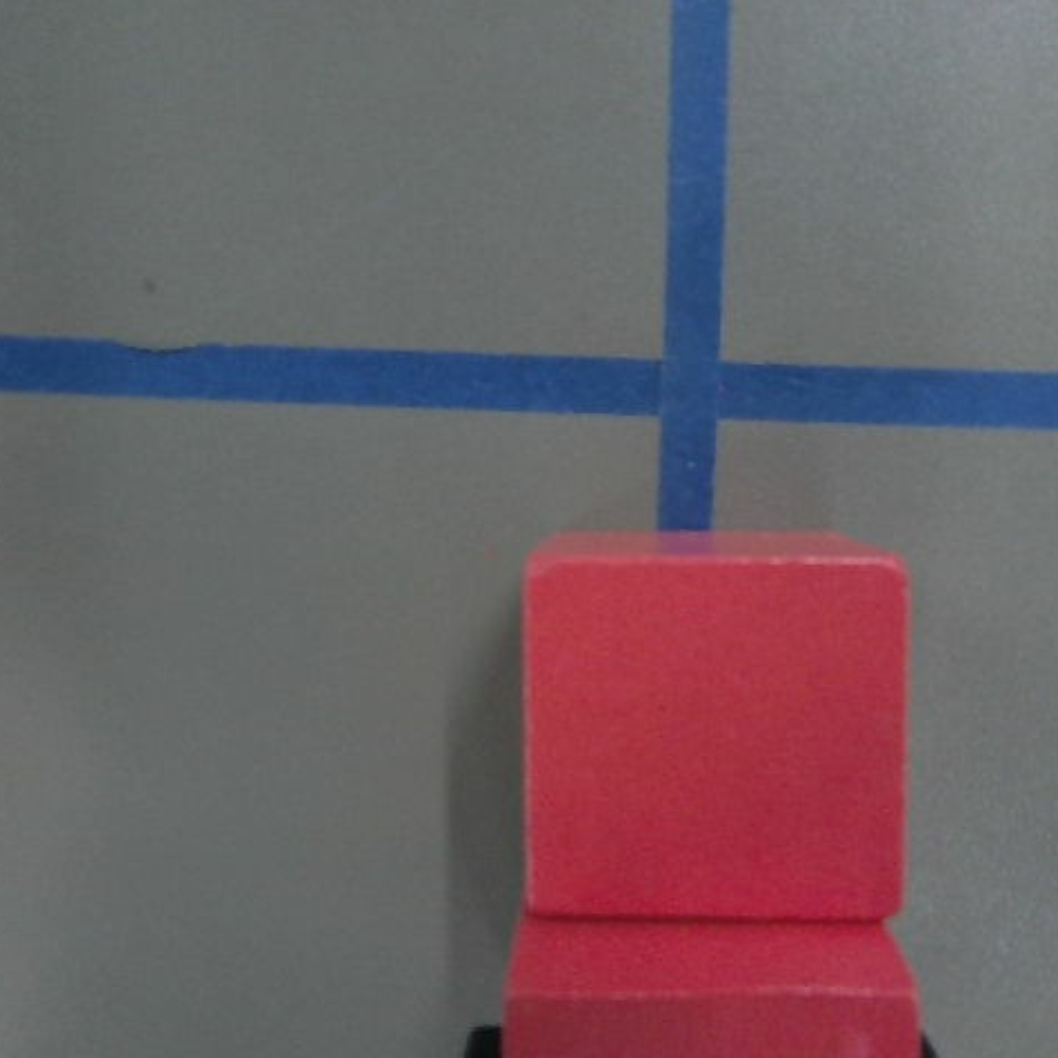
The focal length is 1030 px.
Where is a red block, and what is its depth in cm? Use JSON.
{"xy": [714, 674], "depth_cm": 13.6}
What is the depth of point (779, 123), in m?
0.178
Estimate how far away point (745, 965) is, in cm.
13.2
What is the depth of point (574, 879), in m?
0.140
